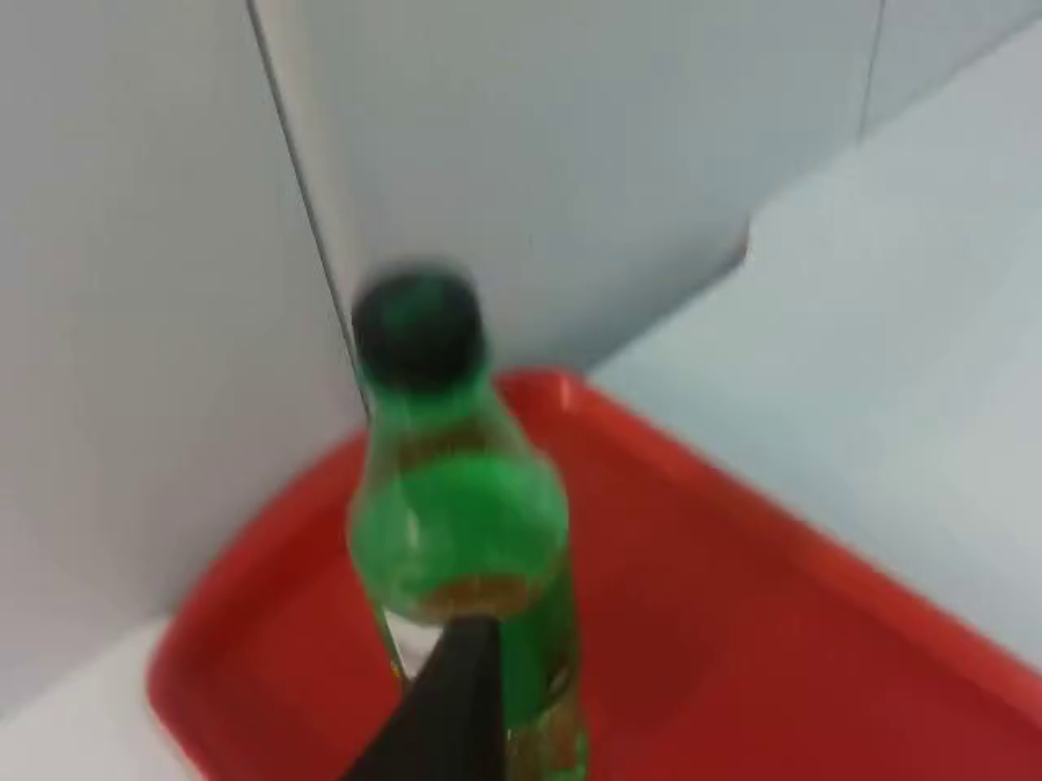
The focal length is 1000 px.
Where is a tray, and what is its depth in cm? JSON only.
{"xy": [766, 617], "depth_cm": 43.8}
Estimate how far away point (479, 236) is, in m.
0.45
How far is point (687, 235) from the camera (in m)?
0.58
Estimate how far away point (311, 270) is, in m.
0.40
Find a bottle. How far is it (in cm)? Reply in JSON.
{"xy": [463, 539], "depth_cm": 26.4}
